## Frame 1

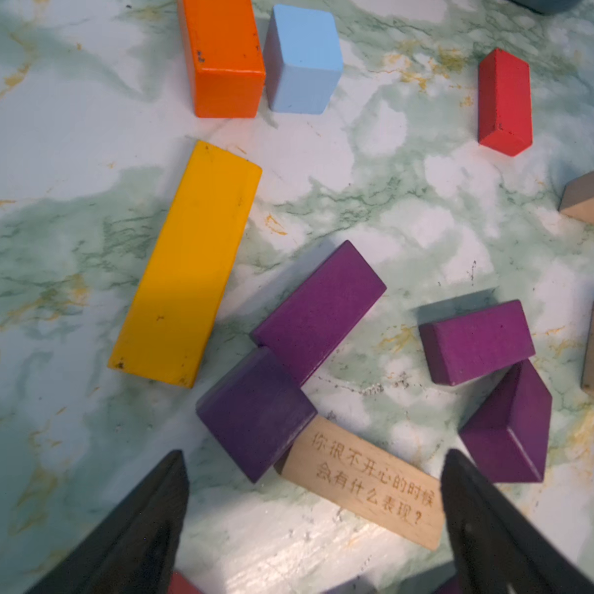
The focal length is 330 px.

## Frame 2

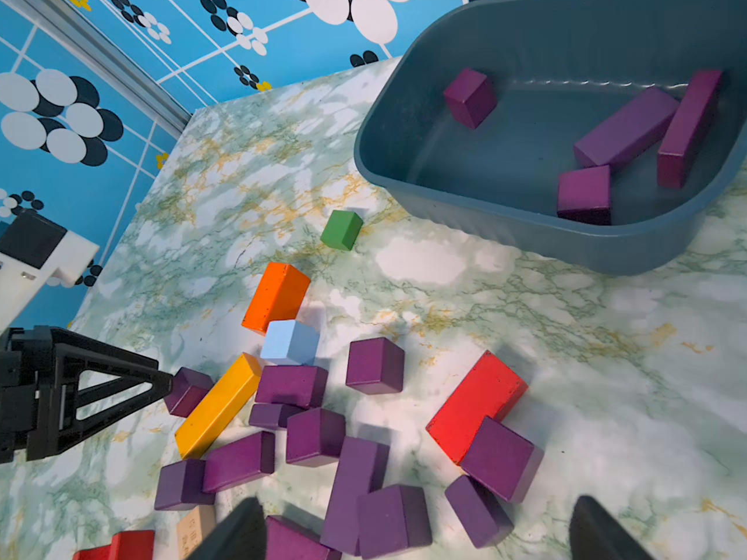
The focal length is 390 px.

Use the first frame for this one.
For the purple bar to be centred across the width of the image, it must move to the left.
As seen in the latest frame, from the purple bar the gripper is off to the left.
